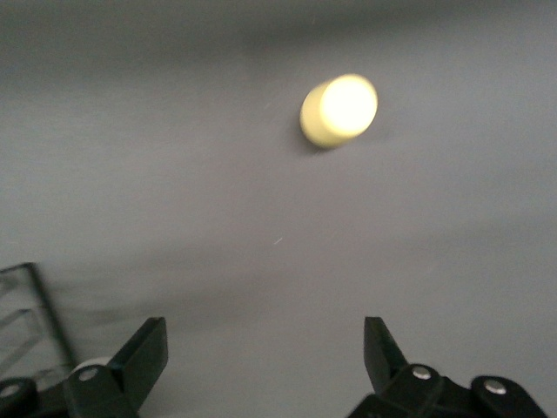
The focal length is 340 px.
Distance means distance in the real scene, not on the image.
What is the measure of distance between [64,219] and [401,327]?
18.52 inches

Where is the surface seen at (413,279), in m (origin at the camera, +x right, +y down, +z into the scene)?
(0.184, 0.096, 0.464)

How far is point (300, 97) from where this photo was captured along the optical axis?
41.2cm

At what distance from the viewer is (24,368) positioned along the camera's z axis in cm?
44.3

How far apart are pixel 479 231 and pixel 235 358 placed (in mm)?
380

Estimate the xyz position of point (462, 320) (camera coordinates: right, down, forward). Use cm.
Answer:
(26.2, 15.8, 48.1)

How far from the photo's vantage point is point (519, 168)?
44.8cm

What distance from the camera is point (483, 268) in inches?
18.49

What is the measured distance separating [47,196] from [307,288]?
0.348 meters

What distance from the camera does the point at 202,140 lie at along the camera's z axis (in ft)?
1.351

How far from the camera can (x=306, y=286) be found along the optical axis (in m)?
0.453

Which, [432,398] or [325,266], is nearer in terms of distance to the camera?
[432,398]

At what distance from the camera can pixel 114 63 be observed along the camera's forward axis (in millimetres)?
389

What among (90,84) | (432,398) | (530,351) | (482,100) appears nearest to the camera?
(432,398)

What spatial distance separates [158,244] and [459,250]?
0.404m

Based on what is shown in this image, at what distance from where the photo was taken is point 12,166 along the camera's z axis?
1.312 feet

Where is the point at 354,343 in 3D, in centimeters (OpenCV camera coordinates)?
(10.4, 18.8, 47.4)

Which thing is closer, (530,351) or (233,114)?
(233,114)

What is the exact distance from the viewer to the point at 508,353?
0.496m

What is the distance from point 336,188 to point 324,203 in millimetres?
25

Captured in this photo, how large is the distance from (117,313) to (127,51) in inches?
12.82

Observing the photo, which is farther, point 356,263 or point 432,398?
point 356,263

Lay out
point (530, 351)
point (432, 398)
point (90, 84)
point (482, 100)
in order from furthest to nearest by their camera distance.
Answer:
point (530, 351) → point (482, 100) → point (90, 84) → point (432, 398)
